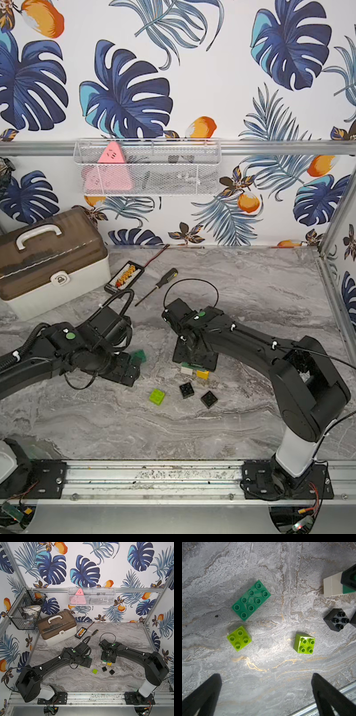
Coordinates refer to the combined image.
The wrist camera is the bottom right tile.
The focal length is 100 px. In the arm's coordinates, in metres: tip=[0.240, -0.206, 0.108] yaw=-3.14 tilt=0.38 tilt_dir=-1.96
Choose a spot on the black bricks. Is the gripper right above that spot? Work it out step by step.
Black bricks: pixel (336, 619)
Where the gripper would land: (259, 646)
Error right in the picture ≈ 0.144 m
Error up in the picture ≈ 0.050 m
Picture right, in the arm's axes = (cos(yaw), sin(yaw)) = (cos(-3.14), sin(-3.14)) = (-1.000, -0.002)
Picture up, in the arm's axes = (-sin(yaw), cos(yaw)) = (0.002, -1.000)
Move = error right · picture right + error up · picture up = 0.144 · (-1.000, -0.002) + 0.050 · (0.002, -1.000) = (-0.144, -0.050) m
Goal = tip + move = (0.240, -0.206) + (-0.144, -0.050) = (0.096, -0.256) m
Distance to move = √((-0.144)² + (-0.050)²) = 0.152 m
Lined up (within 0.02 m)? 0.152 ≥ 0.02, so no
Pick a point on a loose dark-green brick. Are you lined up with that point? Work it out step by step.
Loose dark-green brick: pixel (251, 601)
Where the gripper would land: (259, 646)
Error right in the picture ≈ -0.014 m
Error up in the picture ≈ 0.079 m
Picture right, in the arm's axes = (cos(yaw), sin(yaw)) = (cos(-3.14), sin(-3.14)) = (-1.000, -0.002)
Picture up, in the arm's axes = (-sin(yaw), cos(yaw)) = (0.002, -1.000)
Move = error right · picture right + error up · picture up = -0.014 · (-1.000, -0.002) + 0.079 · (0.002, -1.000) = (0.014, -0.079) m
Goal = tip + move = (0.240, -0.206) + (0.014, -0.079) = (0.254, -0.285) m
Distance to move = √(0.014² + (-0.079)²) = 0.080 m
Lined up (within 0.02 m)? 0.080 ≥ 0.02, so no
